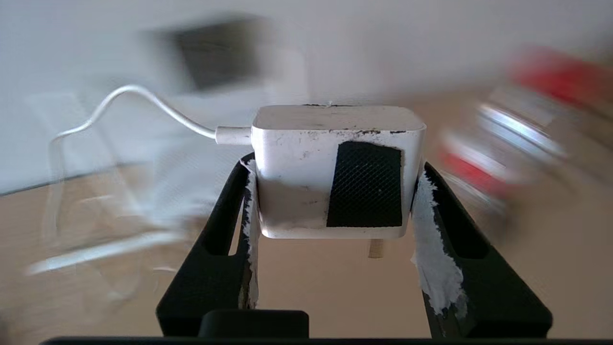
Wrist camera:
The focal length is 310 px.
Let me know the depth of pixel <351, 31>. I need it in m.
0.404 m
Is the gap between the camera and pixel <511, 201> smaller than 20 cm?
no
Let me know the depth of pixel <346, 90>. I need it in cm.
48.6 cm
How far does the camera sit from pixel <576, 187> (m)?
0.427 m
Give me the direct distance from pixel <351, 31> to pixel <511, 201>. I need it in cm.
31.7 cm
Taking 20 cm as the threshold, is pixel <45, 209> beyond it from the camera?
yes
